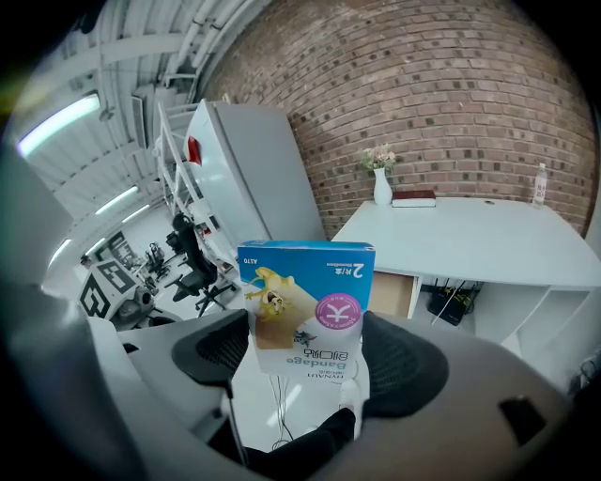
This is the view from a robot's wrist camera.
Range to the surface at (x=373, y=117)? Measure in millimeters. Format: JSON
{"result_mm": 642}
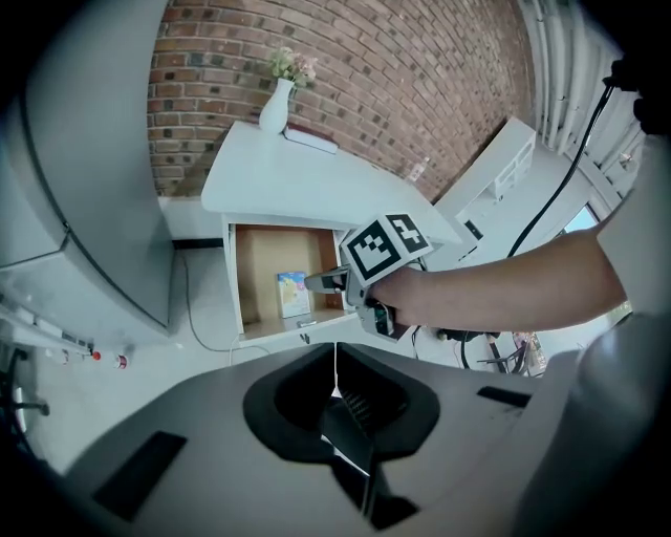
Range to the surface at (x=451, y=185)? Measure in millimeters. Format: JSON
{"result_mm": 1422}
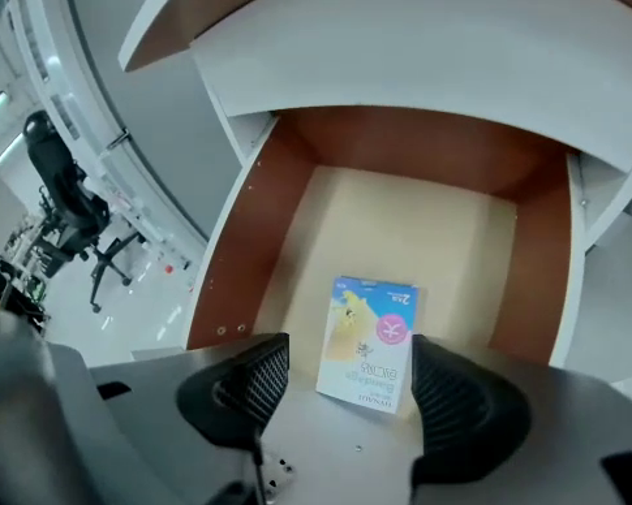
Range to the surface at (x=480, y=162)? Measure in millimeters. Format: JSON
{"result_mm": 139}
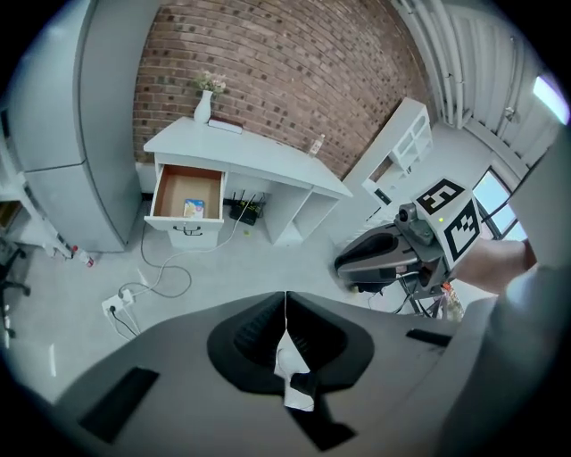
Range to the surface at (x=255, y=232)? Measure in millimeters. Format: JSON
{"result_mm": 1366}
